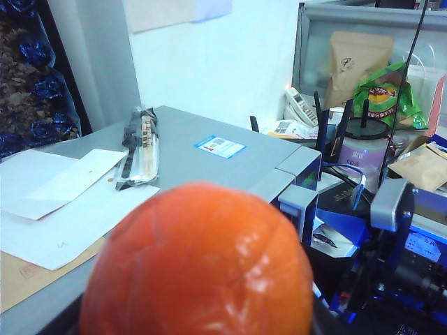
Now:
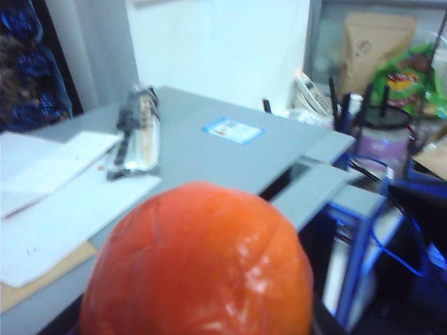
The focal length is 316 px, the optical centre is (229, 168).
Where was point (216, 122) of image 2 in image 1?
[206, 139]
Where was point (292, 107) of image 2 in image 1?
[282, 118]
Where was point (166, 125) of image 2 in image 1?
[164, 142]
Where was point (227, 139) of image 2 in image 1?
[215, 154]
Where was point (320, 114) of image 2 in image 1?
[308, 124]
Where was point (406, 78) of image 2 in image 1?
[385, 92]
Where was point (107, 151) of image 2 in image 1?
[115, 165]
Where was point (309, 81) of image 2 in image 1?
[297, 94]
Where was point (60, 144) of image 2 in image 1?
[75, 160]
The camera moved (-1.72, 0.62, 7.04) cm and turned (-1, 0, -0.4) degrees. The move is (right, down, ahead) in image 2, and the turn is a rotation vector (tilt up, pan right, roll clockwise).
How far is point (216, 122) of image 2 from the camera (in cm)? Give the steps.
In image 1: (206, 139)
Lens distortion: small
Corrected for the turn = (206, 139) rotated by (1, 0, 0.4) degrees = (206, 133)
Parallax in y = 133 - 122 = 11 px
Pixels from centre = 133 - 168 = -35 px
Depth = (focal length * move down - pixels from centre * move ahead) / parallax = (316 * 0.62 - (-35) * 7.04) / 11 = (195.92 - (-246.4)) / 11 = 442.32 / 11 = 40.2 cm
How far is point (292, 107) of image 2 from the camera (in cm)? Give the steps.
In image 1: (282, 118)
Lens distortion: small
Corrected for the turn = (282, 118) rotated by (1, 0, 0.4) degrees = (283, 113)
Parallax in x = 283 - 292 = -9 px, too small to triangulate
Estimated depth ≈ 103.4 cm
